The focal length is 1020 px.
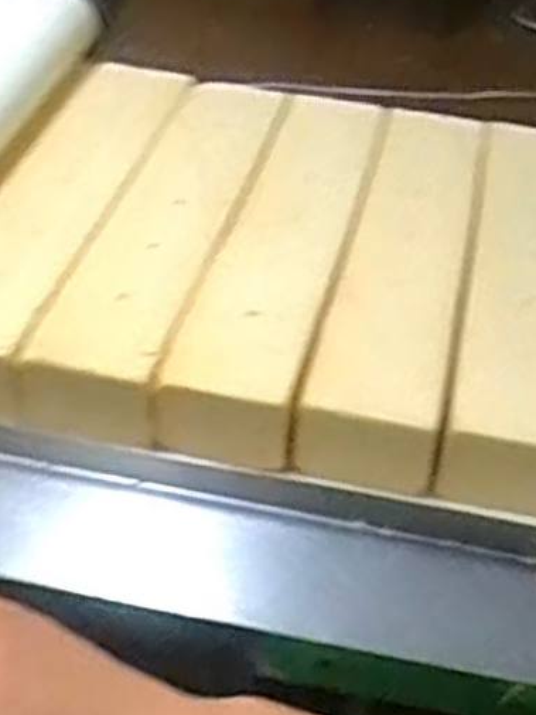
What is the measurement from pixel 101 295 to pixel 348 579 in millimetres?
235

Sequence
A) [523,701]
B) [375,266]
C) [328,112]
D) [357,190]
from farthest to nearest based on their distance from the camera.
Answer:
1. [328,112]
2. [357,190]
3. [375,266]
4. [523,701]

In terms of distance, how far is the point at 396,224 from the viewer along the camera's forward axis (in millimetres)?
696

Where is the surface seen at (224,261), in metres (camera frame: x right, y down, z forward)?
(-0.027, -0.061, 0.657)

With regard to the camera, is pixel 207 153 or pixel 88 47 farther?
pixel 88 47

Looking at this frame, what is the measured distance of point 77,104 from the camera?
0.767 meters

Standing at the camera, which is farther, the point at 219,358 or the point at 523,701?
the point at 219,358

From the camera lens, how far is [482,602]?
51.7 centimetres

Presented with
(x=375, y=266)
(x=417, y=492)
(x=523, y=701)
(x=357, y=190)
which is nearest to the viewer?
(x=523, y=701)

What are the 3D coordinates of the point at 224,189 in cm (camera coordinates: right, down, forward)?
(-3.0, -11.5, 70.9)

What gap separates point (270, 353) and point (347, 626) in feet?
0.536

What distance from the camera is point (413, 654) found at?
49.7 centimetres

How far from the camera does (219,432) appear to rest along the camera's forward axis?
585mm

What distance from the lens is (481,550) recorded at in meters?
0.548

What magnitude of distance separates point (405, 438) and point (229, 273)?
0.537 feet

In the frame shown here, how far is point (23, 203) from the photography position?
26.90 inches

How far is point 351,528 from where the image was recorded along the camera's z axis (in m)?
0.548

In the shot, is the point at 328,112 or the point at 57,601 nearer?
the point at 57,601

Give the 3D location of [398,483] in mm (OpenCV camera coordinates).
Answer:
(73, 71, 572)

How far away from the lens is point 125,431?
592mm

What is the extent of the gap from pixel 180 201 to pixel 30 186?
3.89 inches

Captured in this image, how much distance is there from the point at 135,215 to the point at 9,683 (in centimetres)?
47.6

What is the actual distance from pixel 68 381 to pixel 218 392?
0.274ft
